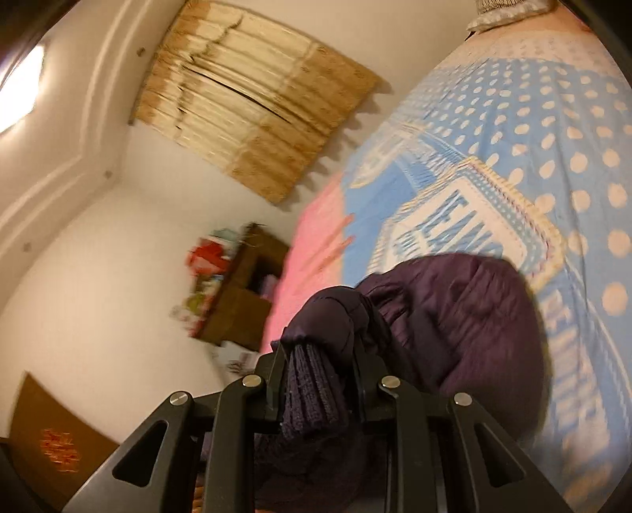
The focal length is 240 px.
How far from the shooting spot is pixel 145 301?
1.835 meters

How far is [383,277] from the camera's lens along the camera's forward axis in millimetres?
371

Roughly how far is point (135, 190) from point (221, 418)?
3294mm

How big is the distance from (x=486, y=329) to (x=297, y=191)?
7.278ft

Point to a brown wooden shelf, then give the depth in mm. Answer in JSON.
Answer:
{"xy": [241, 296], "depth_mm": 1906}

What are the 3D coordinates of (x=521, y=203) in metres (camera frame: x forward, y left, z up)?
(0.226, -0.258, 0.088)

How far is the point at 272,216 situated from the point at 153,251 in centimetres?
132.6

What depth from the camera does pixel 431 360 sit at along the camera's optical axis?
0.216m

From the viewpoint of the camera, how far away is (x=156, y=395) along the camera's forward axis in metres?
1.480

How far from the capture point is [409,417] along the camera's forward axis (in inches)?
2.25

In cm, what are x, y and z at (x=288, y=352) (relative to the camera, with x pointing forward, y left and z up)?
(9.3, 1.2, -3.1)

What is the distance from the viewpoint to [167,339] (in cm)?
179.8

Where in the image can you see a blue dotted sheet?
(533, 118)

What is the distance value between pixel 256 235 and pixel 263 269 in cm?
35.0

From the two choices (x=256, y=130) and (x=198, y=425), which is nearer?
(x=198, y=425)

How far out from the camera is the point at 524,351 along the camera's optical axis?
0.461 ft

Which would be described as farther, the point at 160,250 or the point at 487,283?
the point at 160,250

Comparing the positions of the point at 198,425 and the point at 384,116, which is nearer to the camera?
the point at 198,425

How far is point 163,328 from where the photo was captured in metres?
1.827
